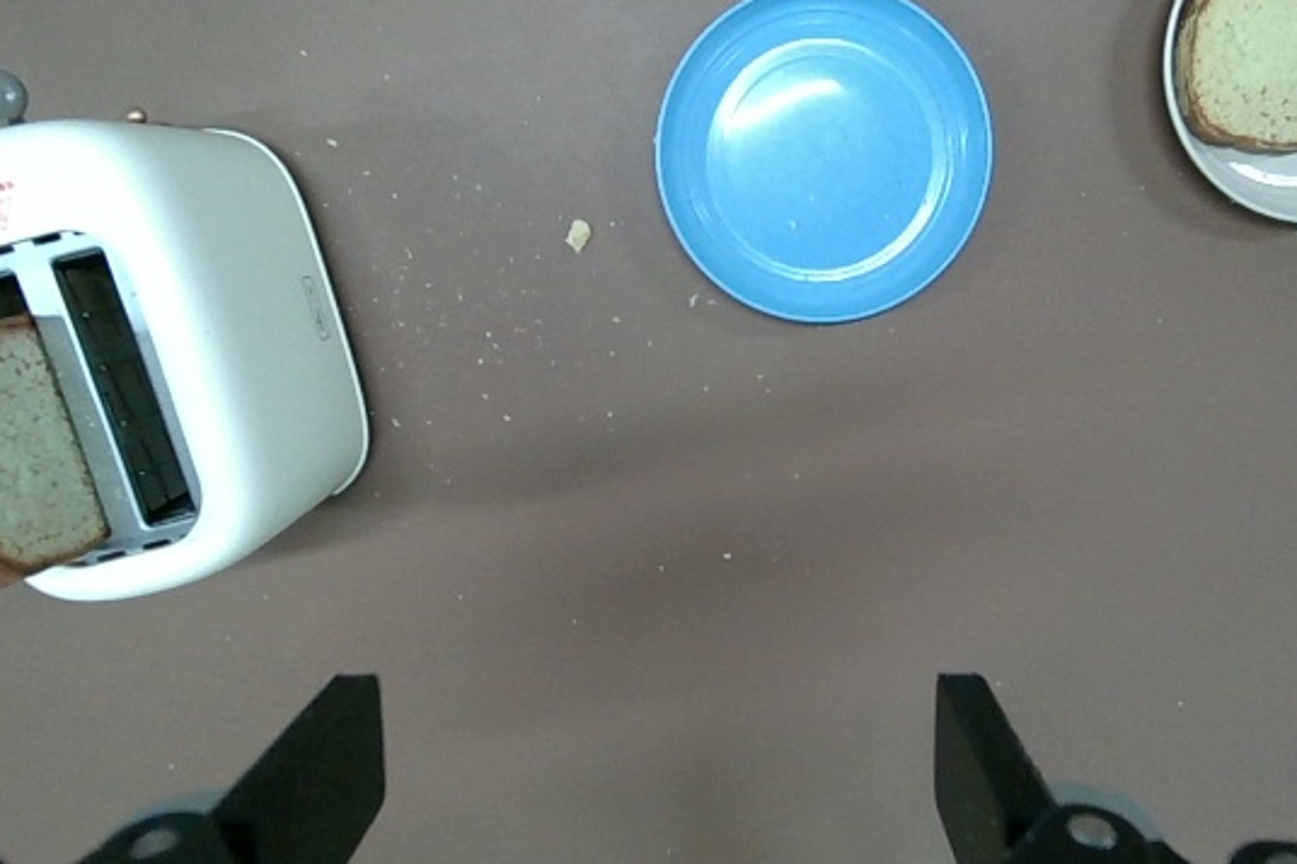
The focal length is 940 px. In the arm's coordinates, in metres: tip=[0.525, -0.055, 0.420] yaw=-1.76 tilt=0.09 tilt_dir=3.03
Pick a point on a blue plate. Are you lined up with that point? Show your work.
Blue plate: at (823, 146)
Spot straight below the gripper: (700, 320)
Error right in the picture ≈ 0.077 m
Error up in the picture ≈ 0.105 m
Picture right, in the arm's axes = (cos(yaw), sin(yaw)) = (cos(-1.76), sin(-1.76)) = (-0.188, -0.982)
Picture up, in the arm's axes = (-sin(yaw), cos(yaw)) = (0.982, -0.188)
Move = error right × picture right + error up × picture up = 0.077 × (-0.188, -0.982) + 0.105 × (0.982, -0.188) = (0.089, -0.095) m
New position = tip + move = (0.525, -0.055) + (0.089, -0.095) = (0.614, -0.150) m
Length of the move = √(0.089² + (-0.095)²) = 0.130 m
Lined up (within 0.02 m)? 0.130 ≥ 0.02, so no
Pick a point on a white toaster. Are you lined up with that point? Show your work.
White toaster: at (158, 250)
Spot straight below the gripper: (700, 320)
Error right in the picture ≈ -0.238 m
Error up in the picture ≈ 0.062 m
Picture right, in the arm's axes = (cos(yaw), sin(yaw)) = (cos(-1.76), sin(-1.76)) = (-0.188, -0.982)
Picture up, in the arm's axes = (-sin(yaw), cos(yaw)) = (0.982, -0.188)
Move = error right × picture right + error up × picture up = -0.238 × (-0.188, -0.982) + 0.062 × (0.982, -0.188) = (0.106, 0.222) m
New position = tip + move = (0.525, -0.055) + (0.106, 0.222) = (0.631, 0.167) m
Length of the move = √(0.106² + 0.222²) = 0.246 m
Lined up (within 0.02 m)? 0.246 ≥ 0.02, so no
